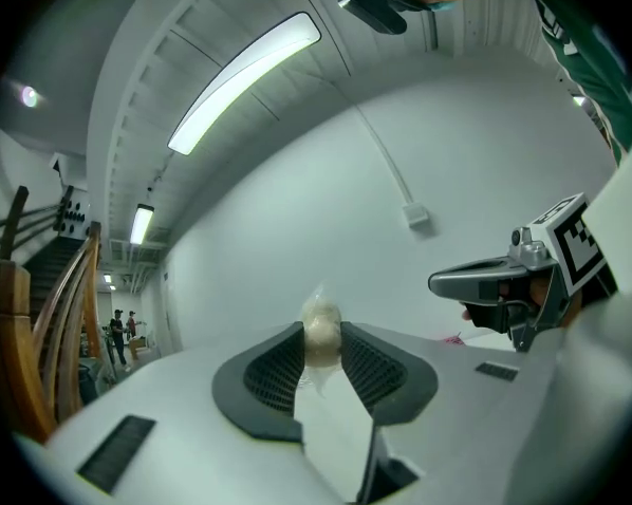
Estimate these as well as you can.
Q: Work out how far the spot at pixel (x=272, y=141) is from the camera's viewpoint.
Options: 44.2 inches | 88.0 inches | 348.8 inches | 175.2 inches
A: 44.2 inches
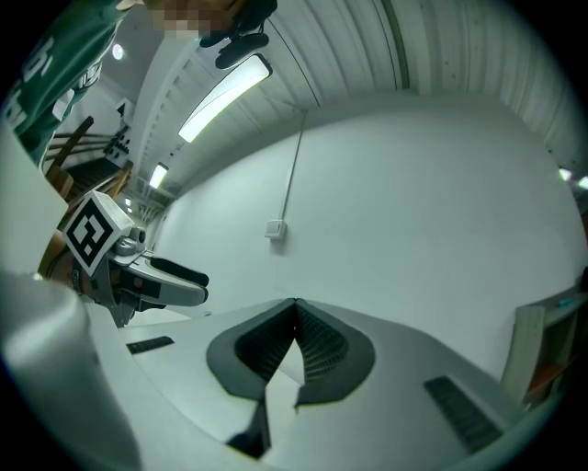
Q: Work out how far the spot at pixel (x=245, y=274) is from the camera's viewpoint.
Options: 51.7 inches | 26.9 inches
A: 26.9 inches
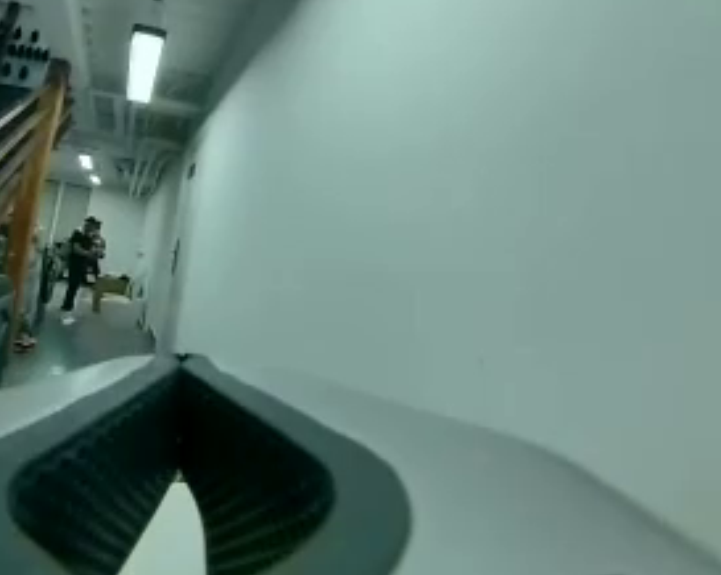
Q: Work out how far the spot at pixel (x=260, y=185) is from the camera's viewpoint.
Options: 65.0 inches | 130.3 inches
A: 65.0 inches
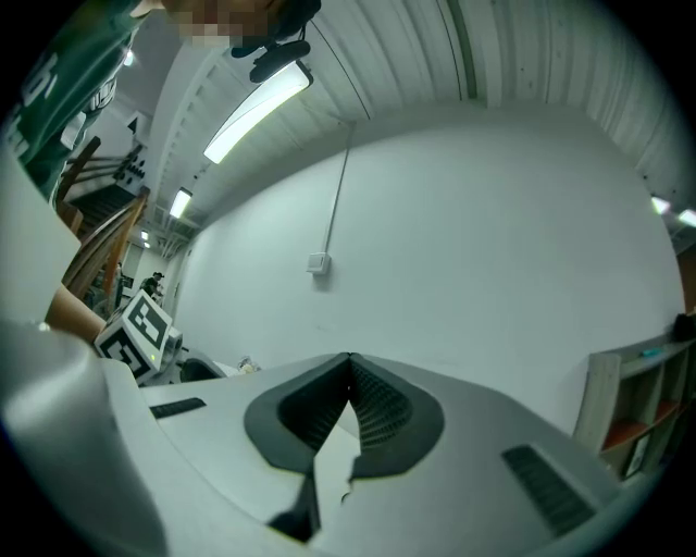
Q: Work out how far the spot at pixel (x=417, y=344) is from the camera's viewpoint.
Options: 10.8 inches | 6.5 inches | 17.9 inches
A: 17.9 inches
